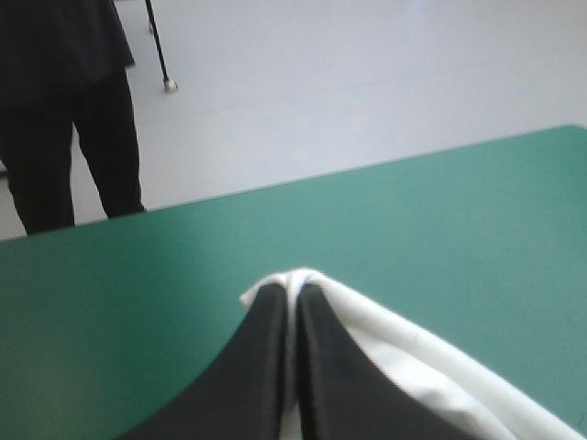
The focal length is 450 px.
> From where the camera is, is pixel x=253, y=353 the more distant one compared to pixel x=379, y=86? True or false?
False
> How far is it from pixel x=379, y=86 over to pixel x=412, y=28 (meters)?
0.79 m
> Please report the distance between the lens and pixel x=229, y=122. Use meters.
2.35 m
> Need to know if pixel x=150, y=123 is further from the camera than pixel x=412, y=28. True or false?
False
